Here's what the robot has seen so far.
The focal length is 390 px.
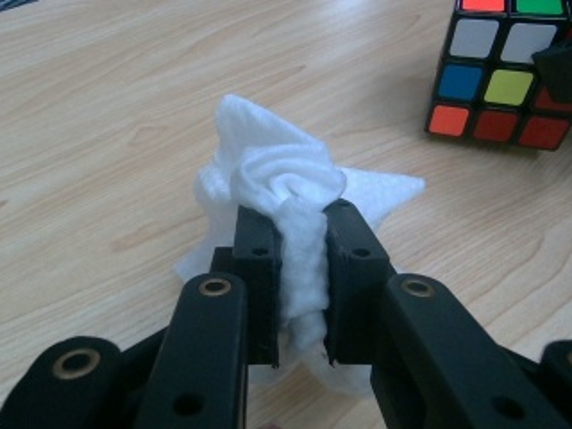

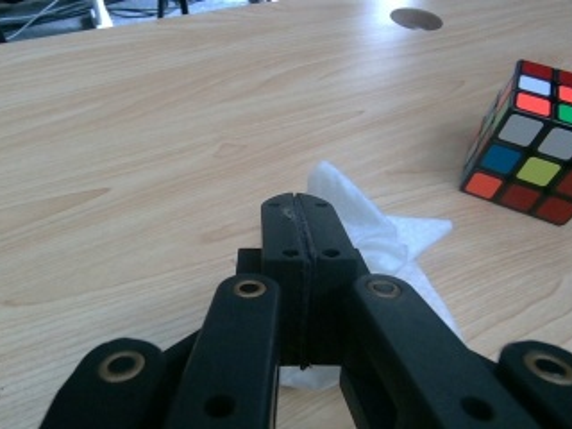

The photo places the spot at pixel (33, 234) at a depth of 18.4cm.
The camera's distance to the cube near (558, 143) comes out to 19.2cm.
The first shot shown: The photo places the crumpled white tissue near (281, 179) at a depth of 9.7cm.
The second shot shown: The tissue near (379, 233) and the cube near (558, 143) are 9.9cm apart.
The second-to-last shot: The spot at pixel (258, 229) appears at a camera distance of 8.7cm.
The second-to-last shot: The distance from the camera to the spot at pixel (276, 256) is 7.9cm.
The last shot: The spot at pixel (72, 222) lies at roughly 19.1cm from the camera.
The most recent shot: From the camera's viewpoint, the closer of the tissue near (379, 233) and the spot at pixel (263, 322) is the spot at pixel (263, 322).
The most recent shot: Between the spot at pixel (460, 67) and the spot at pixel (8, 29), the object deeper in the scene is the spot at pixel (8, 29).
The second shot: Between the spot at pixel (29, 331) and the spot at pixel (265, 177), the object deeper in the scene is the spot at pixel (265, 177).
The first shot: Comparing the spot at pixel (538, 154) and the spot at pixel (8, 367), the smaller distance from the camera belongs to the spot at pixel (8, 367).
